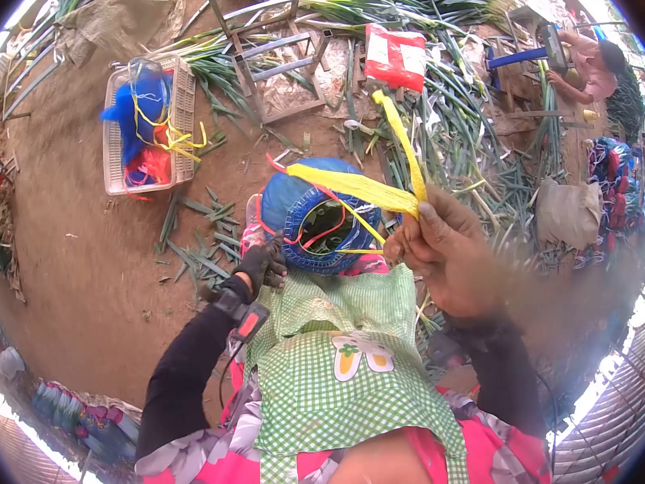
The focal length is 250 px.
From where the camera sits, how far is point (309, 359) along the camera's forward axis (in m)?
0.244

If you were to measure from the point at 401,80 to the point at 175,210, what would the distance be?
1200mm

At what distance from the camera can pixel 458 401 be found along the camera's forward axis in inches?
9.03

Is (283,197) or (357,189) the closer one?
(357,189)

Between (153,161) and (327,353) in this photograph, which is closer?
(327,353)

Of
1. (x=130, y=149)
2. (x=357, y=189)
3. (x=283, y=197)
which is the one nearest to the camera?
(x=357, y=189)

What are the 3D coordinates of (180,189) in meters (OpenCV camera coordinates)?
(-0.696, -0.261, 1.060)

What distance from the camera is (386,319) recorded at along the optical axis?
494 millimetres

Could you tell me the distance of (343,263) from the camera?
1.903ft

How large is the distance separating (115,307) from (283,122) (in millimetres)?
1526

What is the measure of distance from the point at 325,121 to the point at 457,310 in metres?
1.077

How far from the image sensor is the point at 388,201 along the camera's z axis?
18.0 centimetres

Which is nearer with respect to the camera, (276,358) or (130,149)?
(276,358)

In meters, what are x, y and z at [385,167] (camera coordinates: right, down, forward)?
(0.309, -0.366, 1.160)

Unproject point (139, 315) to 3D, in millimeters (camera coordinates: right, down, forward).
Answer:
(-1141, 460, 1189)

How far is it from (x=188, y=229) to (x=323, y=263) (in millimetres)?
919

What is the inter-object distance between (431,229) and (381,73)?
0.904 meters

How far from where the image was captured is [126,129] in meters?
0.777

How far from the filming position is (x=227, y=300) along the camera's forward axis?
1.151 ft

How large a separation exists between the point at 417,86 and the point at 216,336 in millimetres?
1103

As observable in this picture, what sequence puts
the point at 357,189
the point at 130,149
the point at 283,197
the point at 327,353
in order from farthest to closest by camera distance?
the point at 130,149, the point at 283,197, the point at 327,353, the point at 357,189

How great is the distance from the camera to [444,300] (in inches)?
7.71

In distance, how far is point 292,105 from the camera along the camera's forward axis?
1013 millimetres
